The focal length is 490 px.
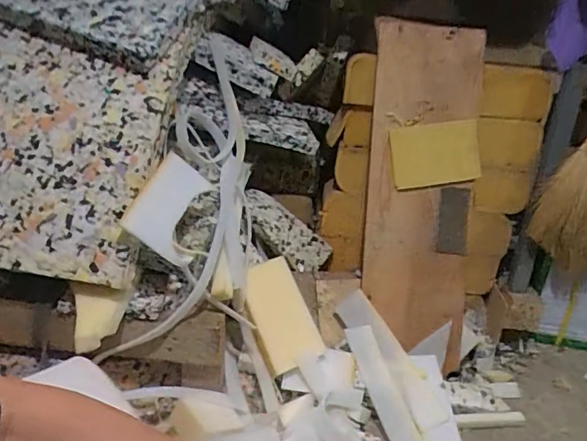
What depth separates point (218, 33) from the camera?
1.230 m

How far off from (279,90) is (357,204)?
1.162ft

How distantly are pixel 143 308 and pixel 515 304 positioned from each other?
914mm

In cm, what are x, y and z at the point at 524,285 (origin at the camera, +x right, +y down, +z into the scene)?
(63.2, 17.8, 134.3)

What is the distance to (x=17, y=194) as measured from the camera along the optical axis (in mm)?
911

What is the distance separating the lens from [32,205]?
908 millimetres

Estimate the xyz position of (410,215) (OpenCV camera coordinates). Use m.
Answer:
(0.271, -0.012, 1.142)

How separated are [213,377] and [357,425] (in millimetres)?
311

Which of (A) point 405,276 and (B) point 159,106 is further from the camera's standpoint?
(A) point 405,276

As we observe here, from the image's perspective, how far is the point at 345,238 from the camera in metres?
1.340

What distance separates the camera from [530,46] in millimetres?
1107

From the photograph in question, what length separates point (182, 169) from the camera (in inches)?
40.31

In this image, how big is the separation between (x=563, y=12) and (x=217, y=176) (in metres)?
0.822

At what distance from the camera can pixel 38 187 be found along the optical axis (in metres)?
0.910

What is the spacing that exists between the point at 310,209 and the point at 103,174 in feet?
2.000

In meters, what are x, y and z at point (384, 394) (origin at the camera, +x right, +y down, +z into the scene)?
(0.197, 0.377, 1.064)

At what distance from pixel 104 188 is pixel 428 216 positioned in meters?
0.693

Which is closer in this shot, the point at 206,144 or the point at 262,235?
the point at 206,144

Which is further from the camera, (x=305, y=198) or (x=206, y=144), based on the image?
(x=305, y=198)

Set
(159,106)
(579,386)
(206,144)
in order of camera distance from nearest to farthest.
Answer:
(159,106) < (206,144) < (579,386)

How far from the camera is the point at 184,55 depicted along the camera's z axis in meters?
1.014

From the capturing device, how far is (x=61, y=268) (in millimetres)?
886

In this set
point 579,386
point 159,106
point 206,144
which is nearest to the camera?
point 159,106
